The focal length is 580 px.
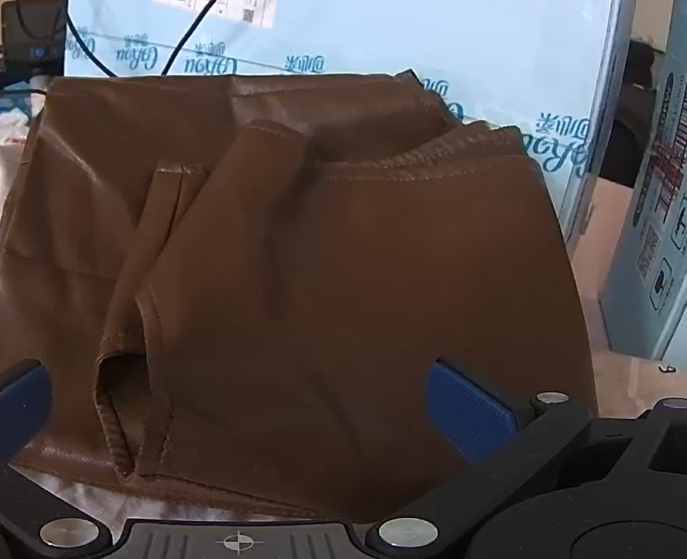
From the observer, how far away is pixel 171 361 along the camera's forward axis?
178mm

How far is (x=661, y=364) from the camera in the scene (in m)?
0.293

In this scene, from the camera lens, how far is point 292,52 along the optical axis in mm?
363

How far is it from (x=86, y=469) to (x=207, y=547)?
14.6 cm

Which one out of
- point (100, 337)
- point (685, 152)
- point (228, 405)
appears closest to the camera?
point (228, 405)

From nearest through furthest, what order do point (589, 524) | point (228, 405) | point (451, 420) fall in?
point (589, 524) → point (451, 420) → point (228, 405)

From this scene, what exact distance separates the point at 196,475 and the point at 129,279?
0.283 ft

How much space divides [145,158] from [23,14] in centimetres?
41.2

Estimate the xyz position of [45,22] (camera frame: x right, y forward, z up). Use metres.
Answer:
(-0.302, 0.495, 0.264)

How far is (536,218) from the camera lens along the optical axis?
0.257m

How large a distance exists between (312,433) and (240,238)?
0.081 meters

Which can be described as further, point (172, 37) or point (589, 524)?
point (172, 37)

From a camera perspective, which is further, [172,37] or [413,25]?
[172,37]

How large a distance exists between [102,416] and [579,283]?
1.379 ft

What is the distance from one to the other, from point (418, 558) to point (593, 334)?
1.305 ft

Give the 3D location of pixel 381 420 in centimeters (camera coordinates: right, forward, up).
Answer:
(1.4, 19.5, -4.9)

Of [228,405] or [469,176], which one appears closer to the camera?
[228,405]

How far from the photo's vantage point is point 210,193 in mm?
223

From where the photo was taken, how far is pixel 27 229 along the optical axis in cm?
20.7

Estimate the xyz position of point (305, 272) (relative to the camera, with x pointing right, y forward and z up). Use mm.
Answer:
(-15, 229, 3)

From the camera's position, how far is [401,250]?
0.249 metres

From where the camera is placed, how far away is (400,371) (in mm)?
212

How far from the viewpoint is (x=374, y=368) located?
21.1 centimetres
